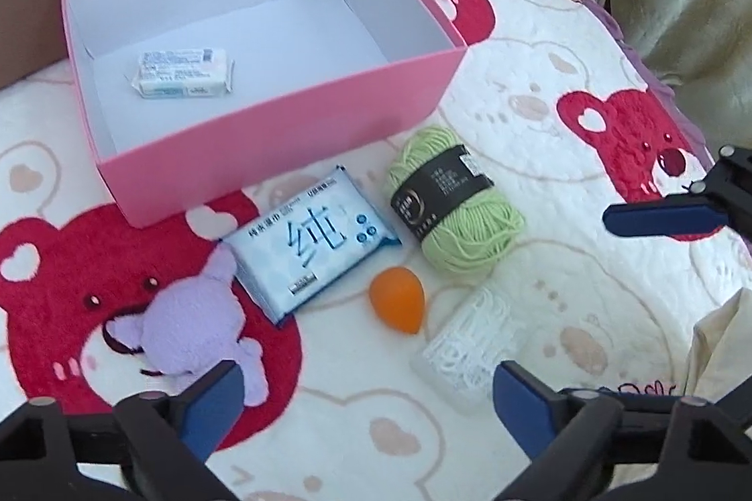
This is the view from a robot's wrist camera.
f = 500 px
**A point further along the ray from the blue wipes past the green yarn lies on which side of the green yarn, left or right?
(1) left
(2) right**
2

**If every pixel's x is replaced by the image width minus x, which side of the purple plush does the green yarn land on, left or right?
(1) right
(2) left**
2

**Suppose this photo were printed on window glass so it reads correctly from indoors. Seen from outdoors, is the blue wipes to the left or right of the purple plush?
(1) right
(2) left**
2

